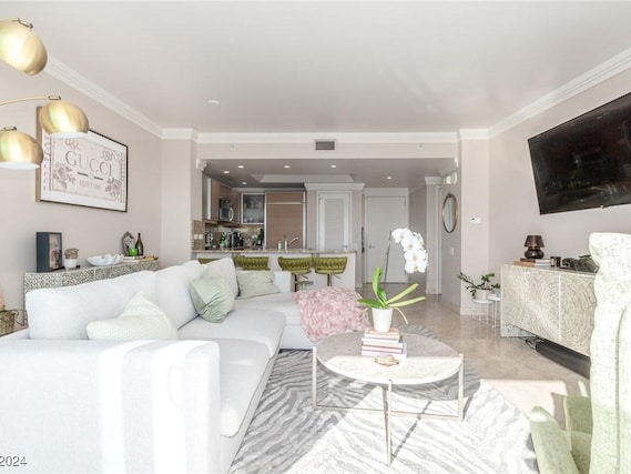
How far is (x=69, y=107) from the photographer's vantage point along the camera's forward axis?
1.43 metres

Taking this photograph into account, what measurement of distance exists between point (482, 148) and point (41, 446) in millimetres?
5435

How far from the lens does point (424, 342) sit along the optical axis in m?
2.32

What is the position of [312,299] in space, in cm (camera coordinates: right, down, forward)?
(-3, 60, 338)

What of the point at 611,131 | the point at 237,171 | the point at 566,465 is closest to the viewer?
the point at 566,465

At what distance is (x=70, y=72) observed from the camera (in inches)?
129

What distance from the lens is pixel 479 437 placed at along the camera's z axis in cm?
195

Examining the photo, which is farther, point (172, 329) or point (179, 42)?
point (179, 42)

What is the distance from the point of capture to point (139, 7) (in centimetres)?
235

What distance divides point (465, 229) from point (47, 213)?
494 centimetres

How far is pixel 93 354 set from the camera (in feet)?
4.24

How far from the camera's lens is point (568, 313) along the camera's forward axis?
3.00 metres

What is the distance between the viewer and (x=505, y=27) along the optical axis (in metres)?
2.53

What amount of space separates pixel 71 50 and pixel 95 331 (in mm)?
2632

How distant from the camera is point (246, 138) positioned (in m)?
5.26

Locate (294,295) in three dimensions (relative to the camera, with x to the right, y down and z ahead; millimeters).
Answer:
(-213, 602, 3613)

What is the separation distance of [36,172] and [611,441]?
378 cm

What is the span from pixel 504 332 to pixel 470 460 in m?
2.64

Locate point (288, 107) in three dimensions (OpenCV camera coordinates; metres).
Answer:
(-0.31, -1.50, 4.10)

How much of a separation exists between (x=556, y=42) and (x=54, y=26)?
3.76m

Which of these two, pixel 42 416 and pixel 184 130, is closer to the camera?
pixel 42 416

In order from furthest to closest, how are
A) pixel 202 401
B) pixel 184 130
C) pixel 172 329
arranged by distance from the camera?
1. pixel 184 130
2. pixel 172 329
3. pixel 202 401

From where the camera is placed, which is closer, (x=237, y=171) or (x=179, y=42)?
(x=179, y=42)
